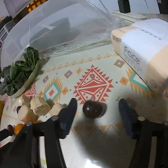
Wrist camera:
the dark plum seen at (92, 109)_width - 0.03 m
spatial distance the patterned tablecloth seen at (92, 83) to the dark plum seen at (92, 109) - 0.06 m
nearer the camera, the dark plum seen at (92, 109) or the patterned tablecloth seen at (92, 83) - The dark plum
